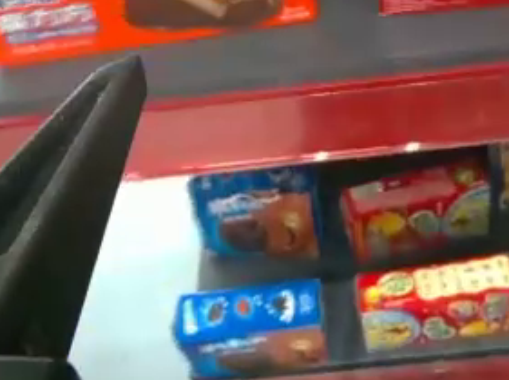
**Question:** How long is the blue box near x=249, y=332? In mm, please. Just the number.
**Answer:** 124

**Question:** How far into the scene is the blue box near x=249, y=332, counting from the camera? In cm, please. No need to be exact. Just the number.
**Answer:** 50

